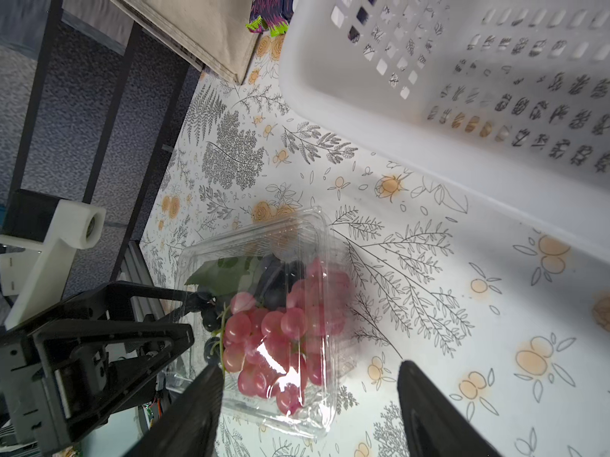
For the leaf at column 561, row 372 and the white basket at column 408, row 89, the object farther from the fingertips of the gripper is the white basket.
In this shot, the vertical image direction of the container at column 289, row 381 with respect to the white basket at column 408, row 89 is down.
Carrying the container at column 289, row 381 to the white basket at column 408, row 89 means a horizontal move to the right in the frame.
